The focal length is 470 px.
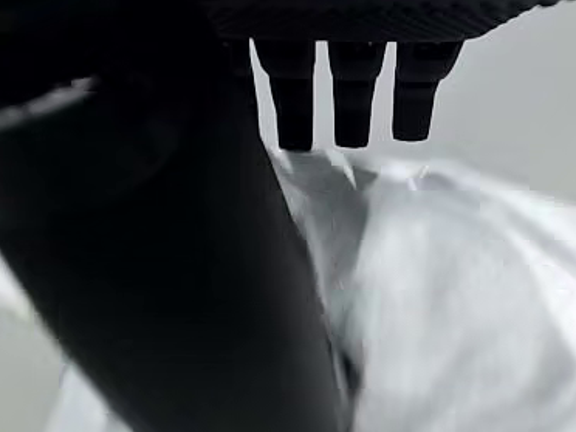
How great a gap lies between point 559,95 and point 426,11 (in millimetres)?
350

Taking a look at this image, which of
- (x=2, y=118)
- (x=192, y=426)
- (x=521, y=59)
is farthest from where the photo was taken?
(x=521, y=59)

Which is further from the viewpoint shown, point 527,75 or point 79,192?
point 527,75

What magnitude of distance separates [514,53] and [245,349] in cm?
37.0

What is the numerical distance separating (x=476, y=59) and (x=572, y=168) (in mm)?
114

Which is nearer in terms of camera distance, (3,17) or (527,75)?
(3,17)

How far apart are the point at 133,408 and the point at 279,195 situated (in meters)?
0.035

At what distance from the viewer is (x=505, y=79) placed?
0.352m

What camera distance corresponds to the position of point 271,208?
0.200 feet

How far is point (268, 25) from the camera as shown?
61 millimetres

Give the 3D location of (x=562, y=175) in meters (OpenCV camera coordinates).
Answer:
(0.216, -0.031, 0.348)

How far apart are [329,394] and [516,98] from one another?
345 mm

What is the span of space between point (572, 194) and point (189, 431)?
368 millimetres

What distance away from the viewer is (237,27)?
0.203ft

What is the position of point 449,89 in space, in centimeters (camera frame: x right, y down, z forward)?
(13.4, -10.5, 36.8)

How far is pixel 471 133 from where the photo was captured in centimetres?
36.7

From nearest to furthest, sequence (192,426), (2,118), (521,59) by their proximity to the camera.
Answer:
1. (2,118)
2. (192,426)
3. (521,59)

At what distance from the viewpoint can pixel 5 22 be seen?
0.048 m

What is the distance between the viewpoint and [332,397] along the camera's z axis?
3.27 inches

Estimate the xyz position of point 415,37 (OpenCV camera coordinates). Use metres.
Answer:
(0.019, -0.027, 0.067)

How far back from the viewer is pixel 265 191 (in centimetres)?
5.9

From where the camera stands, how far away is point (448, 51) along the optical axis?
0.129 m

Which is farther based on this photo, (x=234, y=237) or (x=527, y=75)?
(x=527, y=75)
